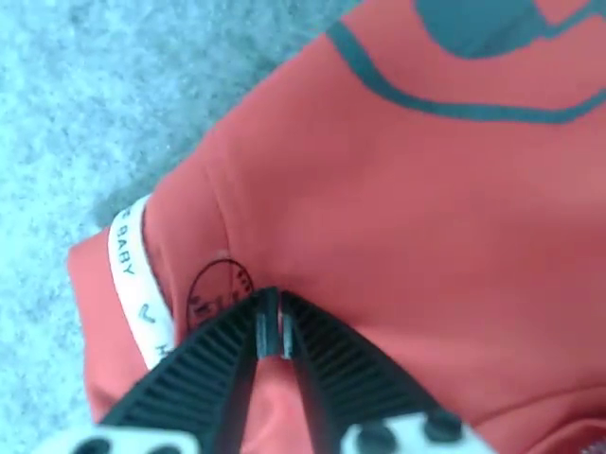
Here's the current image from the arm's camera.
measured depth of the point at column 456, row 22 = 100 millimetres.
the point at column 305, row 30 distance from viewpoint = 108 millimetres.
measured depth of the point at column 344, row 261 = 119 millimetres.
camera depth of the point at column 375, row 131 = 109 millimetres.
sensor-to-point at column 529, row 86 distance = 103 millimetres.
depth of the point at column 393, row 218 = 115 millimetres.
